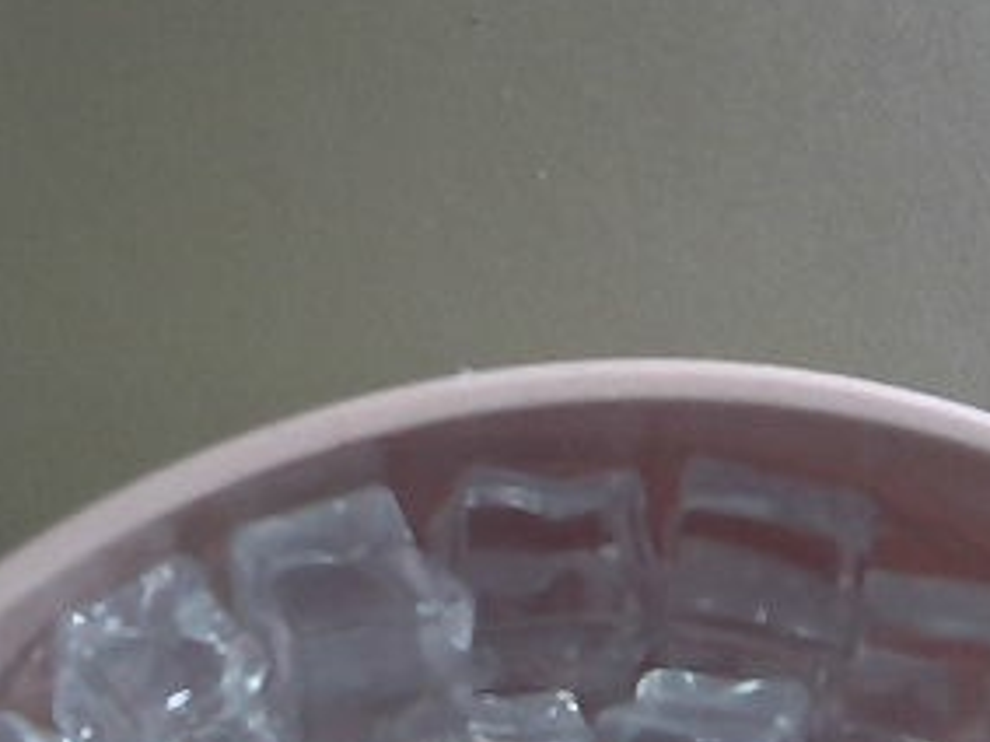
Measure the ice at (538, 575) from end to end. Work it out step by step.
Physical size: about 2.5 cm
Edges: (533, 688), (543, 478)
Apparent size = sqrt((543 - 533)^2 + (688 - 478)^2) = 210 px
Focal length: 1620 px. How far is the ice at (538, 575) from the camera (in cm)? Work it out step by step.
Depth = focal length * physical size / apparent size = 1620 * 2.5 / 210 = 19.3 cm
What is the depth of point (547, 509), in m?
0.192
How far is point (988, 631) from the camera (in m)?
0.191
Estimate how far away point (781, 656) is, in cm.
19.2
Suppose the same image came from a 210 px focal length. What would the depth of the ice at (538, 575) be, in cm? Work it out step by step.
Depth = focal length * physical size / apparent size = 210 * 2.5 / 210 = 2.5 cm
